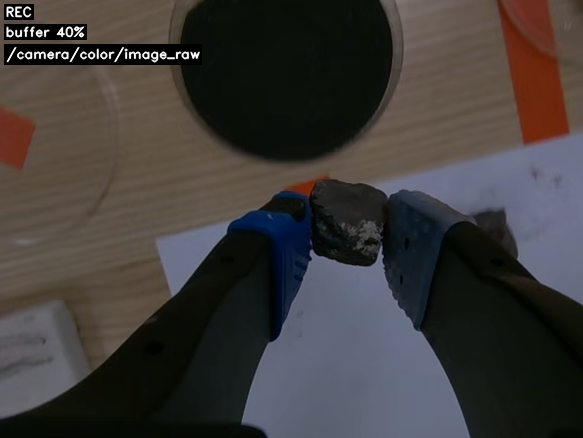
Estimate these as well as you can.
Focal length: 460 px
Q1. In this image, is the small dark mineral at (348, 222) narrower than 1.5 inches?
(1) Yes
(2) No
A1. 1

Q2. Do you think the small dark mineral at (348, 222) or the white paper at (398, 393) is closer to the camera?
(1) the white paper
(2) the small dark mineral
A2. 2

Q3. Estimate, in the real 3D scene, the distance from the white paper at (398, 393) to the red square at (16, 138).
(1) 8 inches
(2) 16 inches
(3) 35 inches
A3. 1

